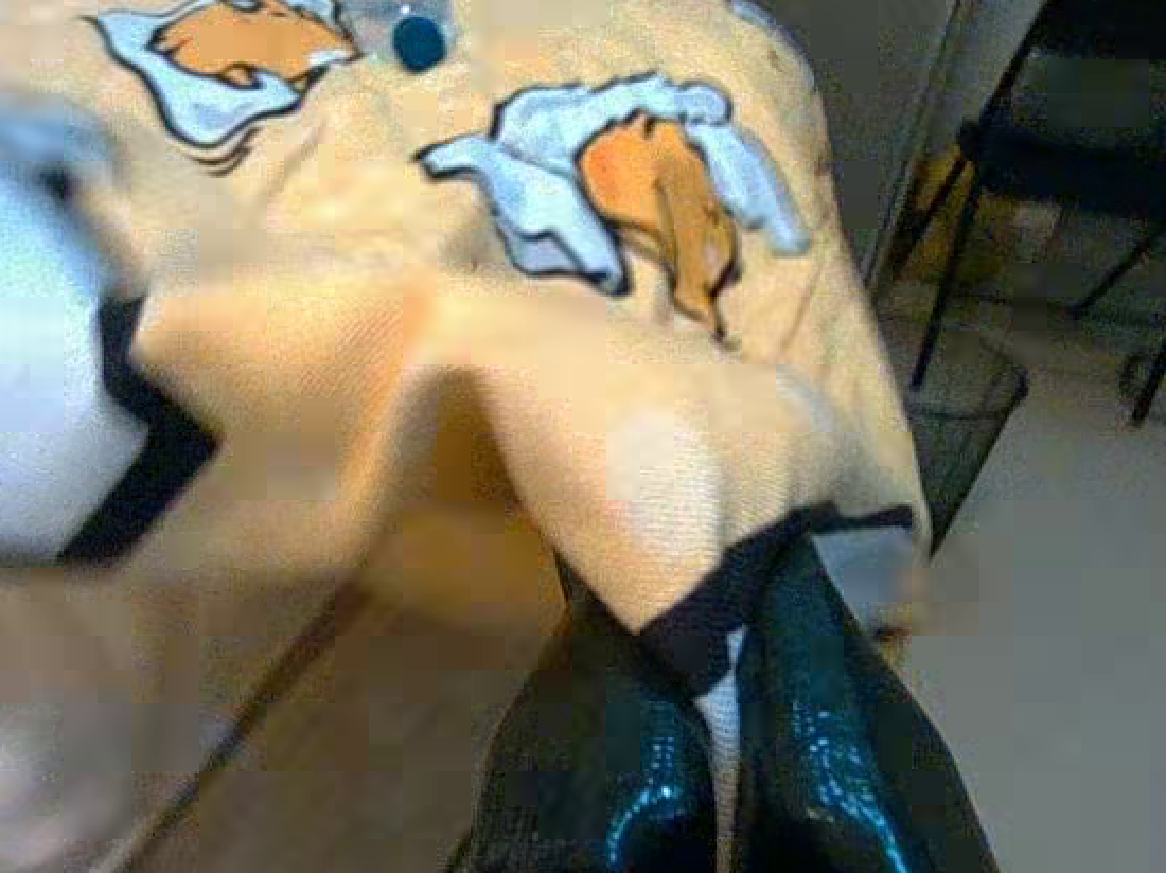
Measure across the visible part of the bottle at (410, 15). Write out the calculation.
Actual span ≈ 6.3 cm
Endpoints: (344, 15), (450, 15)
Span in the image = 450 − 344 = 106 px
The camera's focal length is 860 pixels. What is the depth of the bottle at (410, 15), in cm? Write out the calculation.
Distance = focal length × actual span ÷ span in the image = 860 × 6.3 ÷ 106 = 51.1 cm
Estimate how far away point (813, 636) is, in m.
0.067
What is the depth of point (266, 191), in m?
0.331
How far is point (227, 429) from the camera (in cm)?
9.8
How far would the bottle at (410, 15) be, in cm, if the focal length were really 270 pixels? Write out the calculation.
Distance = focal length × actual span ÷ span in the image = 270 × 6.3 ÷ 106 = 16.0 cm
